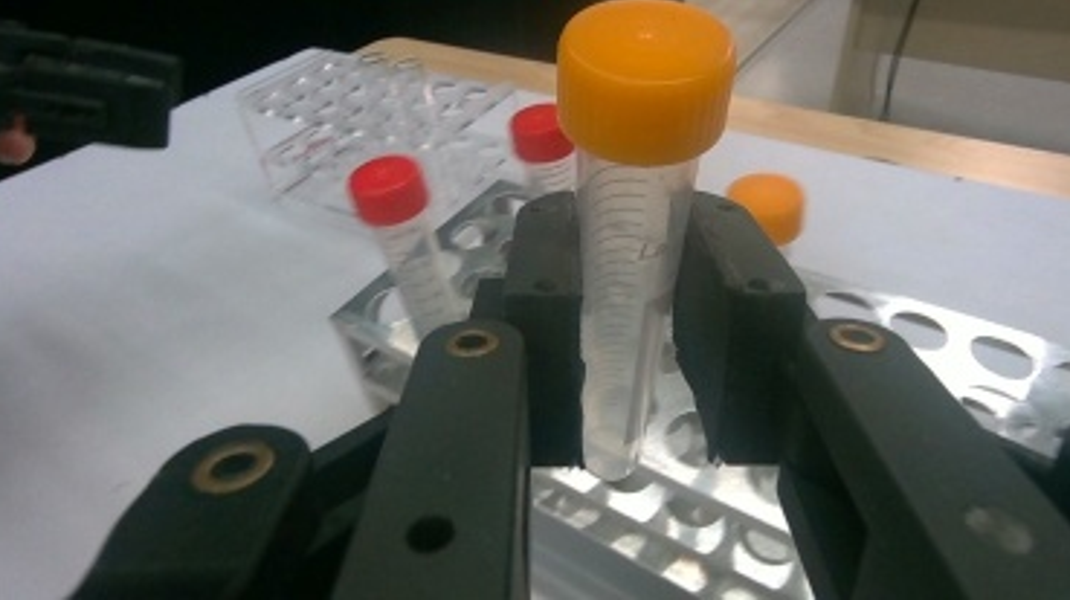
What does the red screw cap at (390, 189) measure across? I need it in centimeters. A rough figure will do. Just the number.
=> 2
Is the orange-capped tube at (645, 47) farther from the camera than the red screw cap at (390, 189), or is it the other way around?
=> red screw cap
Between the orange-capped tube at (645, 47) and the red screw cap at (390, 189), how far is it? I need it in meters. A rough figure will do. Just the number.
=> 0.12
